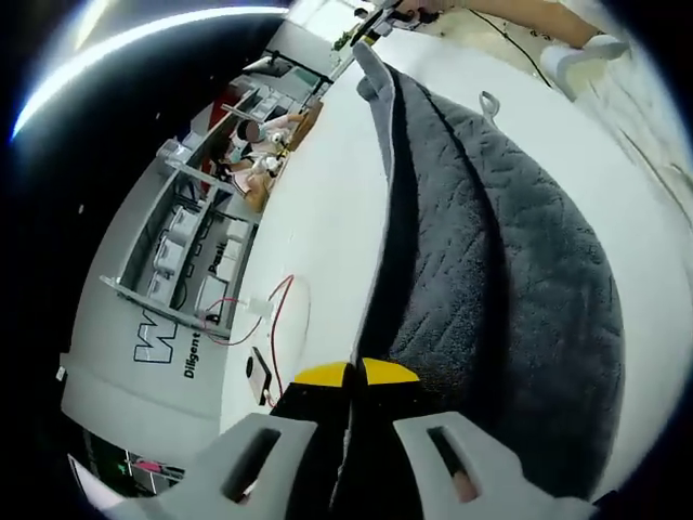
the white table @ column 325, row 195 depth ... 45.3 centimeters
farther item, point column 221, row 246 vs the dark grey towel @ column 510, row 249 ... point column 221, row 246
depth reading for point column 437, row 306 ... 13.1 centimeters
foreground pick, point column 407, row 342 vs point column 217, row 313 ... point column 407, row 342
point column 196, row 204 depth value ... 249.0 centimeters
